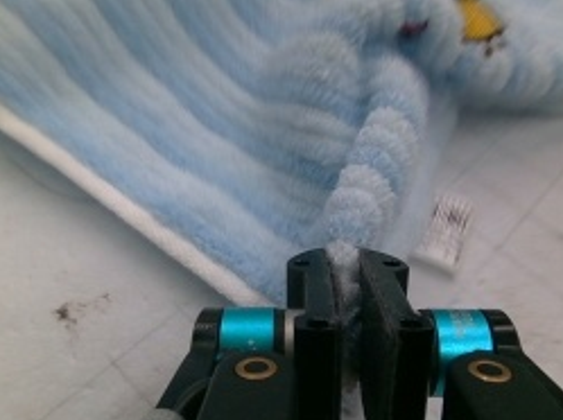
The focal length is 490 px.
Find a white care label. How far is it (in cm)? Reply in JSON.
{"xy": [448, 231], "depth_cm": 14.2}
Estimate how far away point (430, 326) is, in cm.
7.6
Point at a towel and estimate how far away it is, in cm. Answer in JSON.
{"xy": [267, 123], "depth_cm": 14.2}
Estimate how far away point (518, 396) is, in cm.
6.5
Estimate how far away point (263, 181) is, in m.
0.131
